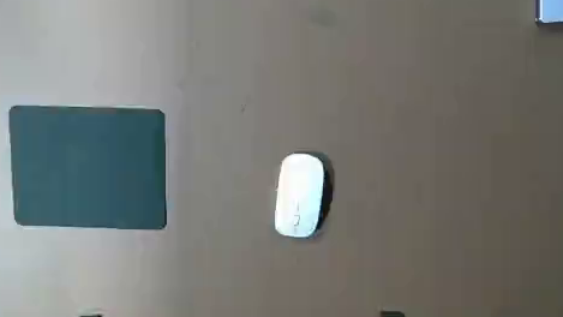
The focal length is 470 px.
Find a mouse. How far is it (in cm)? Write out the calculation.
Pixel: (303, 171)
Edge pixels: (296, 237), (303, 152)
Apparent span = √((303 - 296)² + (237 - 152)²) = 85 px
True span ≈ 11.5 cm
Depth = focal length × true span / apparent span = 470 × 11.5 / 85 = 63.6 cm
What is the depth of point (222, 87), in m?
0.60
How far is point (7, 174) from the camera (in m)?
0.63
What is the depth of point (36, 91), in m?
0.61
